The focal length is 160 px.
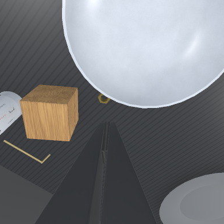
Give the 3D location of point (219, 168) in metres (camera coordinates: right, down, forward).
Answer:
(0.208, 0.109, 0.316)

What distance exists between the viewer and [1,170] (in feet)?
1.881

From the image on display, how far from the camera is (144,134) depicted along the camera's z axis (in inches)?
11.07

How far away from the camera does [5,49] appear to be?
0.718 feet

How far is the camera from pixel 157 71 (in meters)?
0.216

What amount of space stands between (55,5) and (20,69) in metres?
0.101

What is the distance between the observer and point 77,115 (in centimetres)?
25.7

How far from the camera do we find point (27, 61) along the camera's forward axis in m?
0.226

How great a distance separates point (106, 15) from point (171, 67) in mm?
107

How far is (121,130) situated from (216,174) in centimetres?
19.7

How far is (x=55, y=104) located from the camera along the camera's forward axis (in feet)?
0.638

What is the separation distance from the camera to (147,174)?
1.087 feet

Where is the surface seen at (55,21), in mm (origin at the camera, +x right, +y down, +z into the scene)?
(-70, -114, 199)
